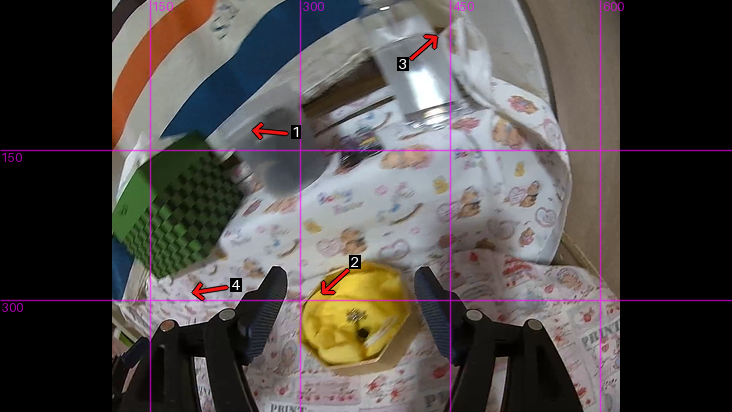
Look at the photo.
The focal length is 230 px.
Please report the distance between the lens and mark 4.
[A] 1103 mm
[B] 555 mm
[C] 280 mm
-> C
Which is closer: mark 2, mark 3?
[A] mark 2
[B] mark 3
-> B
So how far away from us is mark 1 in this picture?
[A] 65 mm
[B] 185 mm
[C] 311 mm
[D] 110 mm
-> B
